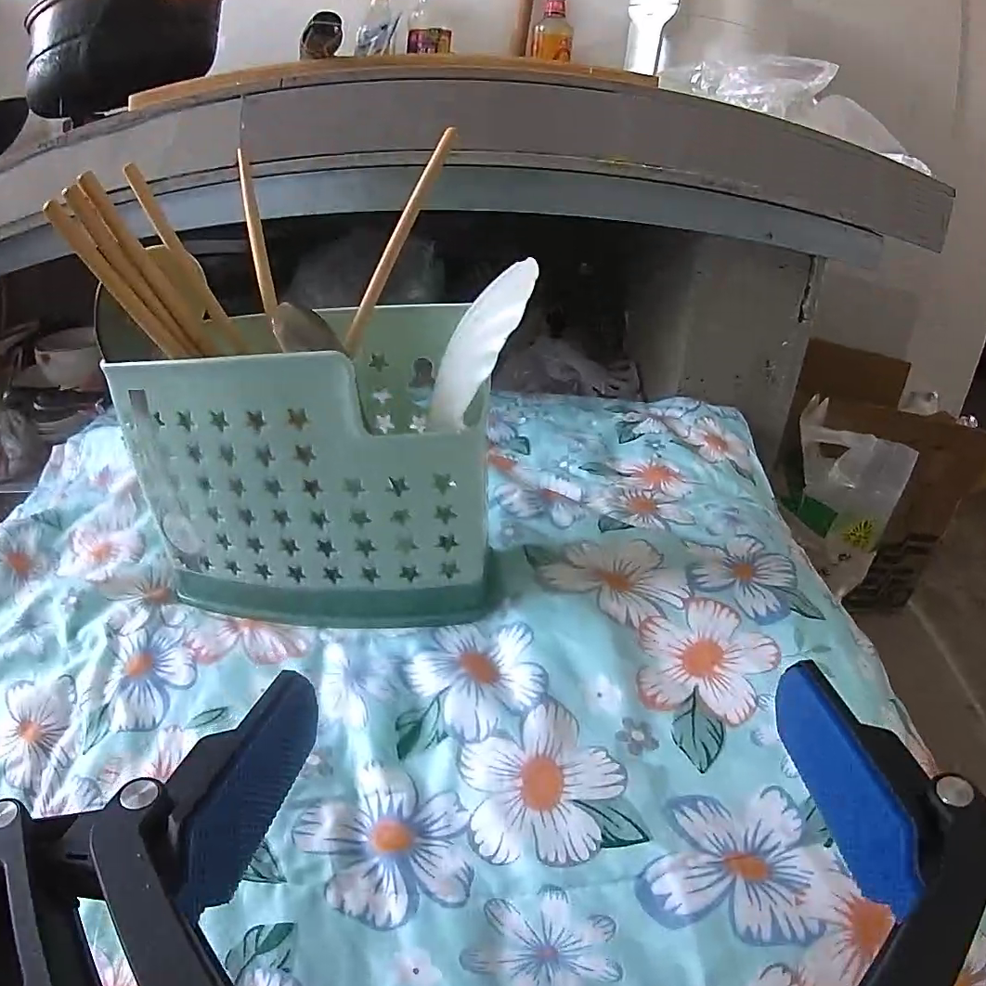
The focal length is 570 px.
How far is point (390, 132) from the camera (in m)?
0.327
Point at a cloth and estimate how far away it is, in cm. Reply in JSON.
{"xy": [549, 784], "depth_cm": 20.4}
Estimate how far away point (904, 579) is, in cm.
100.5
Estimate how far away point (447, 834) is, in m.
0.190
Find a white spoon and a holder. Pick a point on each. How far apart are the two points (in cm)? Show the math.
White spoon: pixel (478, 348), depth ≈ 20.3 cm
Holder: pixel (307, 497), depth ≈ 23.0 cm
Gap across the image ≈ 9.4 cm
Depth gap = 23.0 - 20.3 = 2.7 cm
Total distance = √(gap across the image² + depth gap²) = √(9.4² + 2.7²) = 9.8 cm
